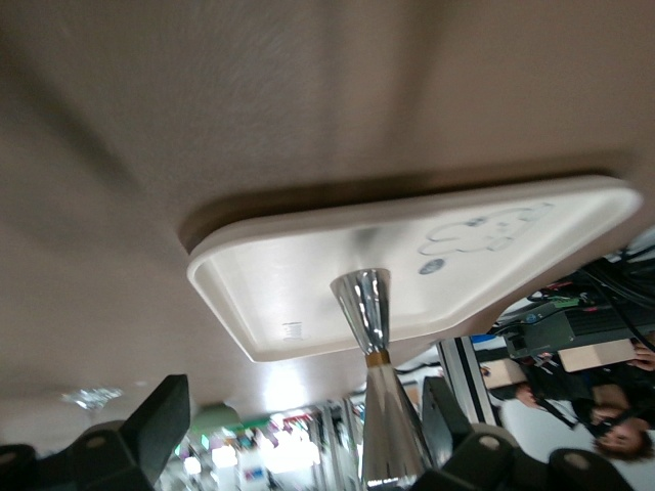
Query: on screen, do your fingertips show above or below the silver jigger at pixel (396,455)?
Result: above
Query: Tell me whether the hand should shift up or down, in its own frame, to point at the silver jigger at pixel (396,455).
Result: down
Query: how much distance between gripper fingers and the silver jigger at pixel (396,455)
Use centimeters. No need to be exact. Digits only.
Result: 8
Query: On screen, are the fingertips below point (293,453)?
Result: no
